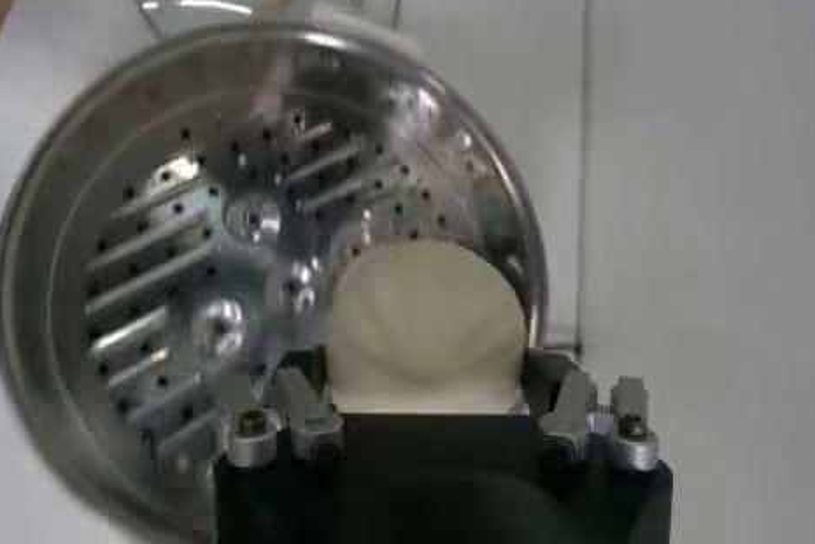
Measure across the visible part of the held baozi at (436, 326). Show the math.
True size: about 7.6 cm
Edges: (332, 325), (525, 328)
Size in pixels = sqrt((525 - 332)^2 + (328 - 325)^2) = 193 px
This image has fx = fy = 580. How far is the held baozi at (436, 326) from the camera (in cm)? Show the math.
Depth = focal length * true size / size in pixels = 580 * 7.6 / 193 = 22.8 cm
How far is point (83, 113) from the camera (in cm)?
30.7
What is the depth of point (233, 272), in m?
0.374
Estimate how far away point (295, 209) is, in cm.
39.4
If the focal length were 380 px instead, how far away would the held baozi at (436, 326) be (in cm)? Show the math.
Depth = focal length * true size / size in pixels = 380 * 7.6 / 193 = 15.0 cm
